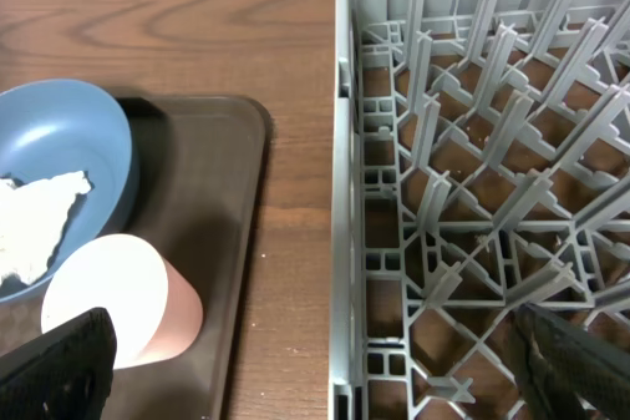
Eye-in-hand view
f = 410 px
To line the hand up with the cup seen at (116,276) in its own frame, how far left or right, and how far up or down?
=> left 10.9 cm, down 6.8 cm
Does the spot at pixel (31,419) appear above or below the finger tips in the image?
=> below
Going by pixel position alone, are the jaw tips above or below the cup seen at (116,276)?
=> below
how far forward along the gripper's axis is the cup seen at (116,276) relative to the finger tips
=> 11.8 cm
